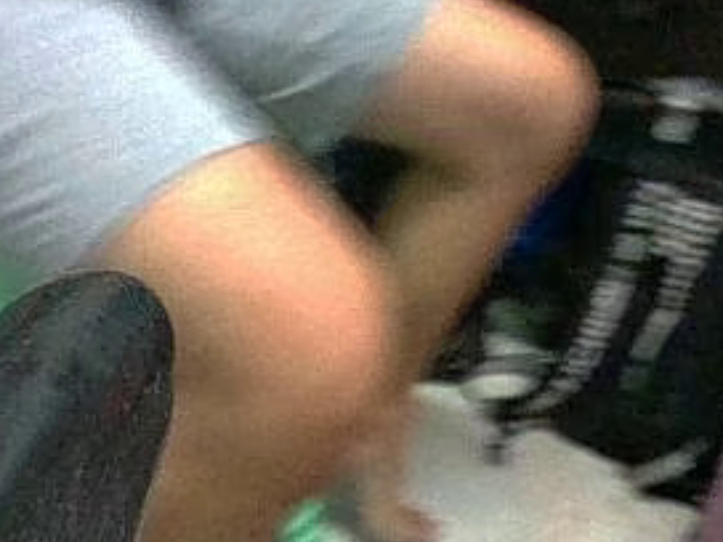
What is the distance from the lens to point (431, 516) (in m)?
1.13

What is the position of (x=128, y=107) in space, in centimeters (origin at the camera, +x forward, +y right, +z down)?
(57.4, -12.0, -8.4)

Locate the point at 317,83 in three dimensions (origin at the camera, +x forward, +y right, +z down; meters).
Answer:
(0.798, -0.031, -0.136)

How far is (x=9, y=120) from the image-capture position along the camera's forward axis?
1.869 feet

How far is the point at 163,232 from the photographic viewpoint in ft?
1.80

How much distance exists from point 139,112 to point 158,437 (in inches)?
19.22

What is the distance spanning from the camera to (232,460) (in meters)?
0.57

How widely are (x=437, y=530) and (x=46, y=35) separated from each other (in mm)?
691

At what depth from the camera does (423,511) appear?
110.3 cm

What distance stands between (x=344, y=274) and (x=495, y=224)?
30.1 cm

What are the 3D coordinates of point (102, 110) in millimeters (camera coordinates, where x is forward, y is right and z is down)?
(570, -133, -82)

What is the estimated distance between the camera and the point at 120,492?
9.2 cm

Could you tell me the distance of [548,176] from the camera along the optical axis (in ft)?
2.71

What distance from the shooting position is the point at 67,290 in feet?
0.31

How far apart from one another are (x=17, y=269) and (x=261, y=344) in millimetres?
145

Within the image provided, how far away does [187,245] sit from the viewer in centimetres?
54.8

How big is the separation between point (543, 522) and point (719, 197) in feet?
1.25
